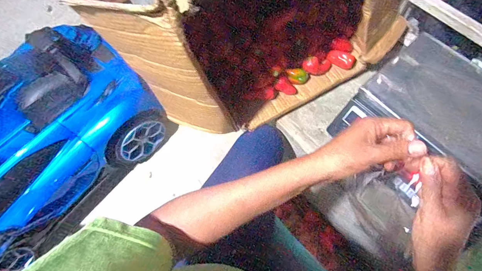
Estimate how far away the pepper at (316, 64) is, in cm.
66.3
